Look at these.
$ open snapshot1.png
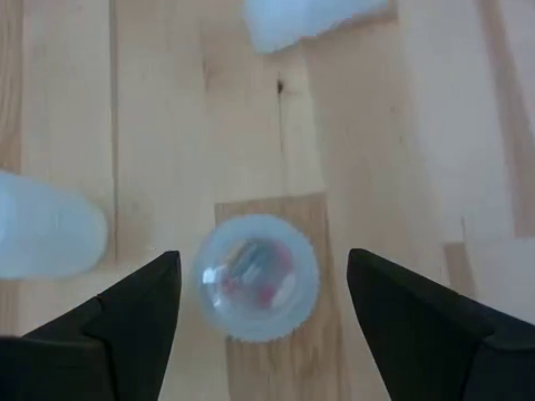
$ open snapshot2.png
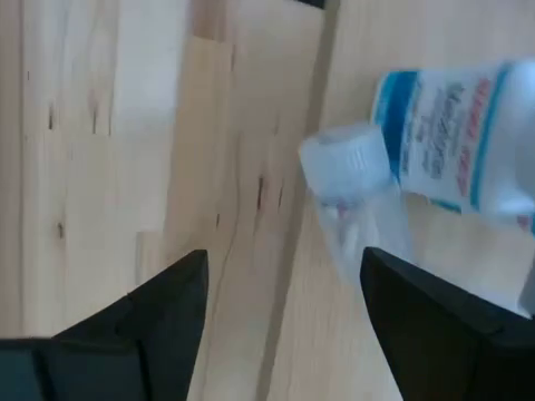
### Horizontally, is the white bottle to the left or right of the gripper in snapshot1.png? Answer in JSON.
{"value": "left"}

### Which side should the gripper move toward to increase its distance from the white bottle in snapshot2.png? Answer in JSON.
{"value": "left"}

